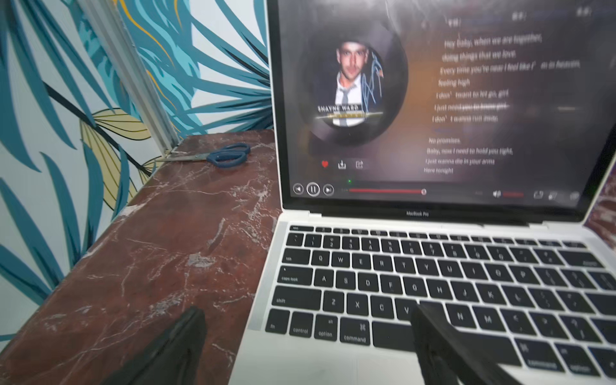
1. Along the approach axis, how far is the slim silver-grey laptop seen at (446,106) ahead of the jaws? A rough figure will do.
0.14 meters.
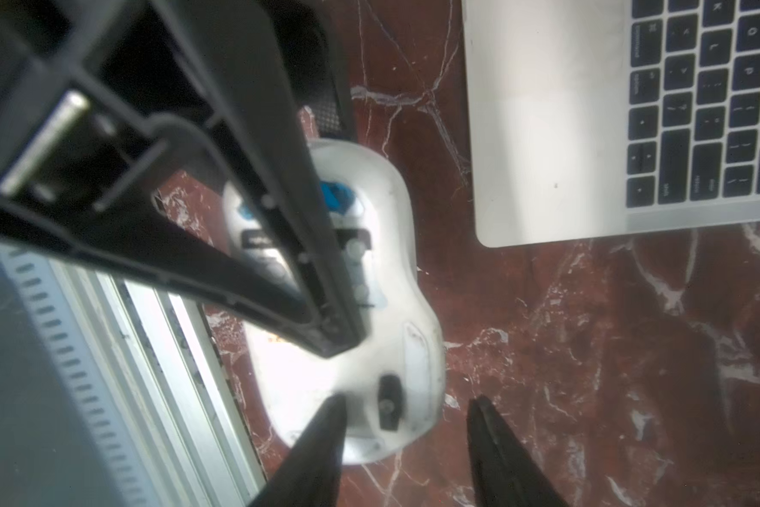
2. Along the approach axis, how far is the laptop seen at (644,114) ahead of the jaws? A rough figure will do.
0.12 meters.
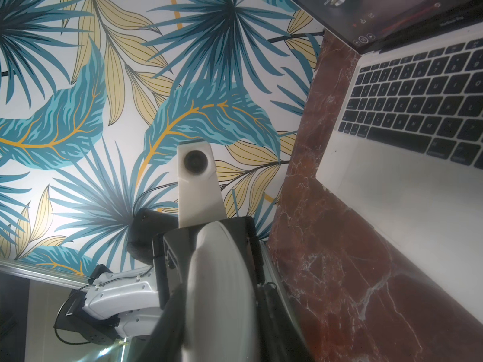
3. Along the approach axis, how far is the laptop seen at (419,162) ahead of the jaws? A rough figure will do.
0.14 meters.
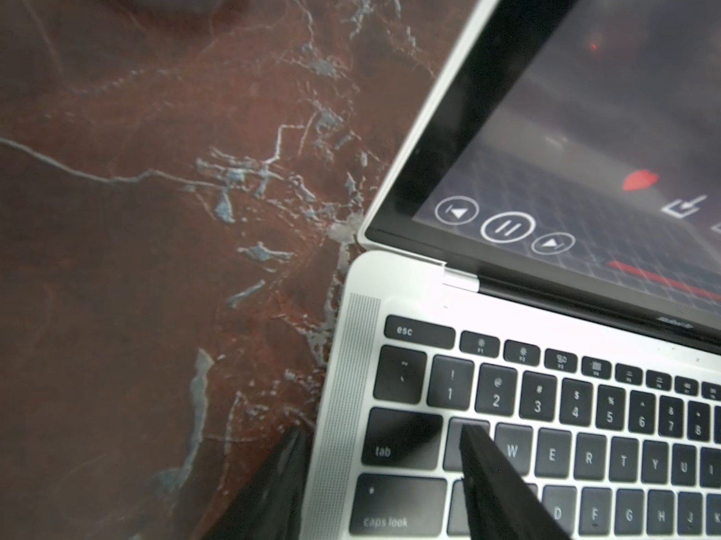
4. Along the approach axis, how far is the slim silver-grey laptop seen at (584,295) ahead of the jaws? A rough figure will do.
0.03 meters.
